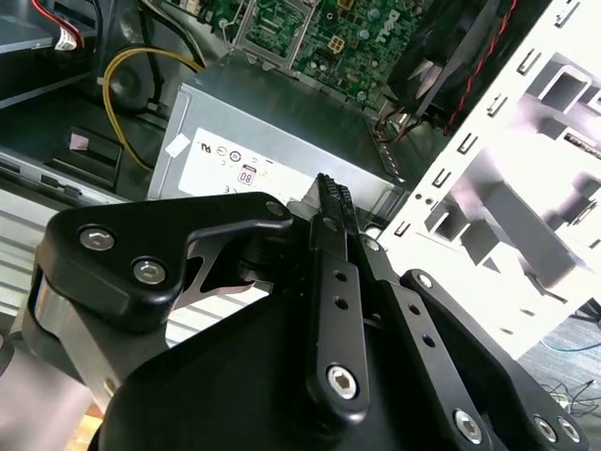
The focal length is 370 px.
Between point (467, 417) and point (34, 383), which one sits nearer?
point (467, 417)

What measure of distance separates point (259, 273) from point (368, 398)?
57 mm

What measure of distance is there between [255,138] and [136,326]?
0.502 ft

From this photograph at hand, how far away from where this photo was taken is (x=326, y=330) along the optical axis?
2.93 inches

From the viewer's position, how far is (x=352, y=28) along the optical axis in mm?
302

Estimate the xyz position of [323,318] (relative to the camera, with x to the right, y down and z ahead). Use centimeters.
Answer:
(0.5, 2.0, 7.8)

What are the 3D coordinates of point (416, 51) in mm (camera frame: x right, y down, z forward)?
(81, -119, 256)

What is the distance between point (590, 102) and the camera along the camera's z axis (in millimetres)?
313

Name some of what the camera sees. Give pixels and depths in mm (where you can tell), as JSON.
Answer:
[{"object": "yellow cable", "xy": [110, 102]}, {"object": "green motherboard", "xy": [357, 38], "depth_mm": 306}]

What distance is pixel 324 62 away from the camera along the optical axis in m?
0.32

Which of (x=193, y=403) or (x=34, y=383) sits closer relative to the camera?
(x=193, y=403)

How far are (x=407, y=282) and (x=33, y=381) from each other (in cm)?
44.0

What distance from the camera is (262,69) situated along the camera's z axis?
0.985 ft

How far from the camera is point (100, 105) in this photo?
0.34 metres

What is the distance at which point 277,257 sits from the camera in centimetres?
11.5

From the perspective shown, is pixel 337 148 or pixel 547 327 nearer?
pixel 337 148

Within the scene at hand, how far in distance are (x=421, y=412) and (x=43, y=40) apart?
0.32 m

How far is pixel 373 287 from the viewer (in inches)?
4.16
